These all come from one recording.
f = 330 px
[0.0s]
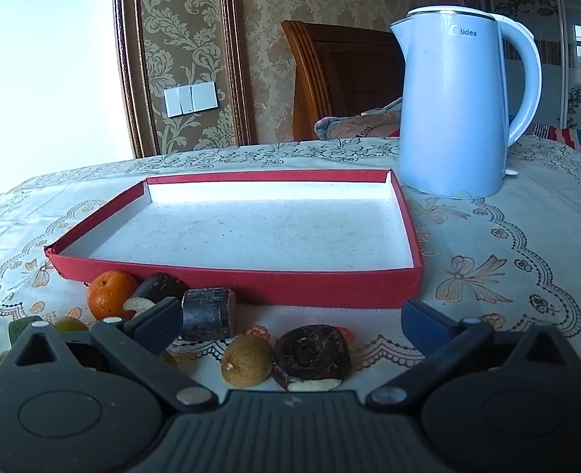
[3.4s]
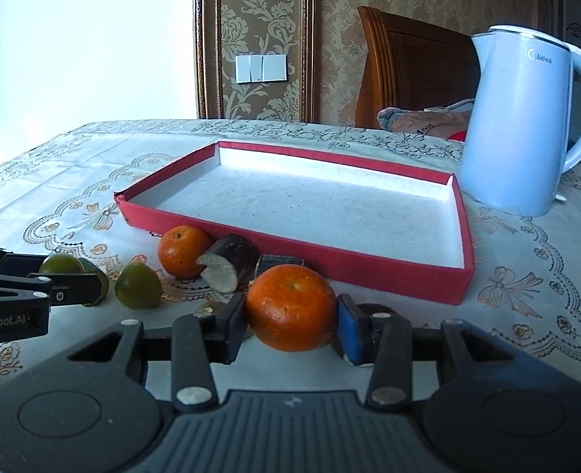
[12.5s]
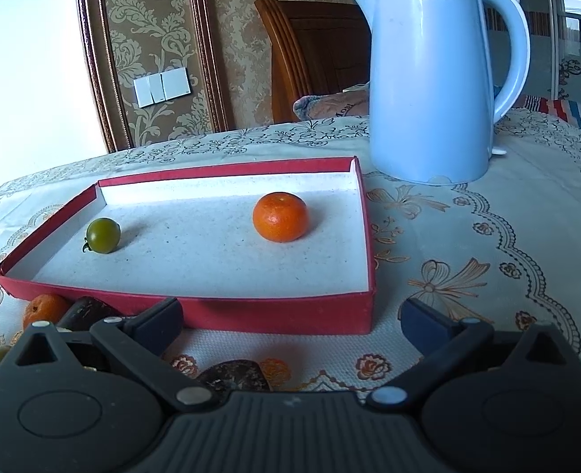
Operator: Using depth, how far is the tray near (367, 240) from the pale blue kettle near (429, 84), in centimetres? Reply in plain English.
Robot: Just about 19.2 centimeters.
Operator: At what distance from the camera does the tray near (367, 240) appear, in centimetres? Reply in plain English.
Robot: The tray near (367, 240) sits about 20.5 centimeters away.
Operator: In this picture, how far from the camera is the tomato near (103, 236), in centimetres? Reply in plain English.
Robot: Roughly 27.0 centimeters from the viewpoint.
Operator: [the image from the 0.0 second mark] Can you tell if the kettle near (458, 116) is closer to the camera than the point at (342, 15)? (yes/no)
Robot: yes
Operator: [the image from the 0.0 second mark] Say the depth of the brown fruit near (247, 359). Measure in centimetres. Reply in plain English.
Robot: 16.1 centimeters or so.
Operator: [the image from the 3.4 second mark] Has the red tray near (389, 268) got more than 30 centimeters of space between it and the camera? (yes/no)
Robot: no
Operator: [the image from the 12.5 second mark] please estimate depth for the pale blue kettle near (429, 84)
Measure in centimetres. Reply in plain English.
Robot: Close to 28.3 centimeters.
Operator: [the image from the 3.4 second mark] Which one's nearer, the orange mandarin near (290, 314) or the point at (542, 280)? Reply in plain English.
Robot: Looks like the orange mandarin near (290, 314).
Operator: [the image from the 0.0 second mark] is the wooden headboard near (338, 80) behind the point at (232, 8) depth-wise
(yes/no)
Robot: yes
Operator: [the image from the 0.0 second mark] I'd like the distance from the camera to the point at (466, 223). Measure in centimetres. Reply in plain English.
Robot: 30.2 centimeters, roughly.
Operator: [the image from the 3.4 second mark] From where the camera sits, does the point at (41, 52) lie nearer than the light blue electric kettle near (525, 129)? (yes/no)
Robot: no
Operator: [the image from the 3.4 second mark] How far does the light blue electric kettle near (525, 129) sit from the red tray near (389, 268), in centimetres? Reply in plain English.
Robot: approx 27.0 centimeters
